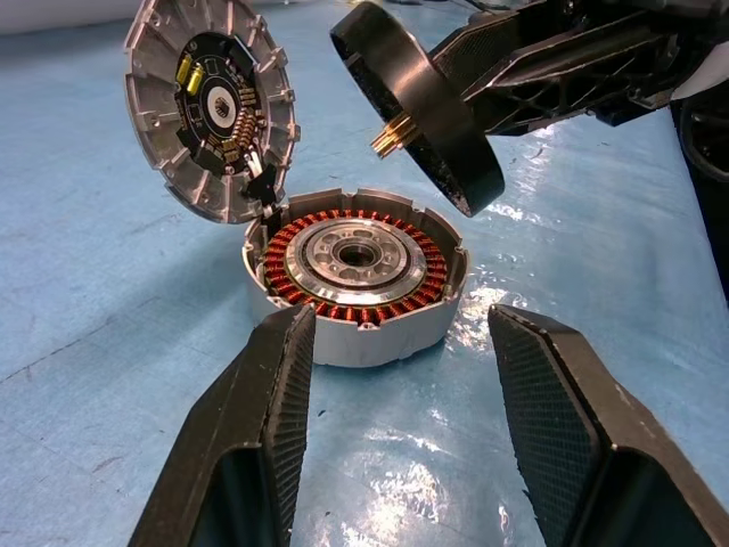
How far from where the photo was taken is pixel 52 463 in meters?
0.140

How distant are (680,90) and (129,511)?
8.61 inches

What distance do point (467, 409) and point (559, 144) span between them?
303 millimetres

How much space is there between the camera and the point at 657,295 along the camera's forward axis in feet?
0.771

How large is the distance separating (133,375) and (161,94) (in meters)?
0.102

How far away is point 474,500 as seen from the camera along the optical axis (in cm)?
14.3

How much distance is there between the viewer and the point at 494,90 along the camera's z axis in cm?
13.2

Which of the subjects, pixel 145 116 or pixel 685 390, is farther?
pixel 685 390

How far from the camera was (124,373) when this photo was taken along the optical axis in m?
0.168

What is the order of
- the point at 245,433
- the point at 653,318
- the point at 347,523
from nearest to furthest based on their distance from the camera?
the point at 245,433 → the point at 347,523 → the point at 653,318

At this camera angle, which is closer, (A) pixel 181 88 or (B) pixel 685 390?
(A) pixel 181 88

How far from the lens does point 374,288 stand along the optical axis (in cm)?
17.7

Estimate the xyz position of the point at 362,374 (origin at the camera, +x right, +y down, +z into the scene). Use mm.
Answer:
(-1, 38, 178)

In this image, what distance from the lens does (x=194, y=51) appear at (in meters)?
0.163

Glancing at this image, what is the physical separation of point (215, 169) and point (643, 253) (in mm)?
242

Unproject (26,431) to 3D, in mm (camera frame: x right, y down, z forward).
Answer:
(-112, 51, 147)

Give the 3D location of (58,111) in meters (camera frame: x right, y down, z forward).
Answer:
(-0.235, -0.128, 0.341)

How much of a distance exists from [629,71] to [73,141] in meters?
0.329

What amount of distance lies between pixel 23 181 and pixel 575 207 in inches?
13.63

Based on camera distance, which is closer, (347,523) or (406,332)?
(347,523)

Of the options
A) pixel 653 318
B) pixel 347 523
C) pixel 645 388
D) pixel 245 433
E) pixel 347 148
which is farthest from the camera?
pixel 347 148

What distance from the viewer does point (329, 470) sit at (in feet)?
0.481

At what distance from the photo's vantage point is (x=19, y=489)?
0.133 m
